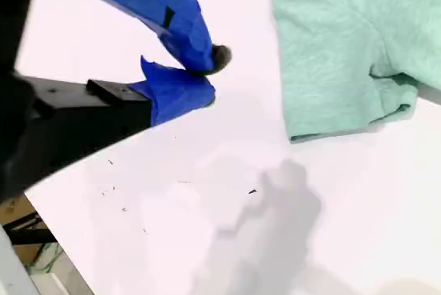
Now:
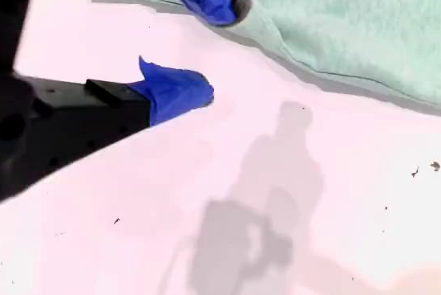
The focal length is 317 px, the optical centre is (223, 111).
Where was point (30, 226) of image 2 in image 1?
[151, 165]
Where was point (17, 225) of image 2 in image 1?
[134, 159]
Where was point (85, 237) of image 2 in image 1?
[218, 196]
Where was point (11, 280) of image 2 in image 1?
[124, 209]
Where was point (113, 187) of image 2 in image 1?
[264, 154]
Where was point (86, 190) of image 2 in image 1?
[226, 147]
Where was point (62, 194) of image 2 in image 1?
[195, 143]
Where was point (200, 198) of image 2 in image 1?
[386, 198]
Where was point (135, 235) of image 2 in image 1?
[284, 213]
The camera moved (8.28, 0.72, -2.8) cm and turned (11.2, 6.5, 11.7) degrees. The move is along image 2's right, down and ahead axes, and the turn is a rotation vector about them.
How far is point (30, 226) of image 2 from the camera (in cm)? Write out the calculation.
Match in image 1: (151, 165)
Lens distortion: small
Corrected for the turn = (151, 165) rotated by (-11.2, -6.5, -11.7) degrees = (127, 253)
Parallax in x = 127 - 30 = 97 px
Pixels from centre = 127 - 223 = -96 px
Depth = (focal length · move right - pixels from centre · move ahead) / parallax = (317 · 8.28 - (-96) · (-2.8)) / 97 = (2624.76 - 268.8) / 97 = 2355.96 / 97 = 24.3 cm
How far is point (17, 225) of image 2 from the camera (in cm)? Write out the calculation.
Match in image 1: (134, 159)
Lens distortion: small
Corrected for the turn = (134, 159) rotated by (-11.2, -6.5, -11.7) degrees = (107, 251)
Parallax in x = 107 - 17 = 90 px
Pixels from centre = 107 - 223 = -116 px
Depth = (focal length · move right - pixels from centre · move ahead) / parallax = (317 · 8.28 - (-116) · (-2.8)) / 90 = (2624.76 - 324.8) / 90 = 2299.96 / 90 = 25.6 cm
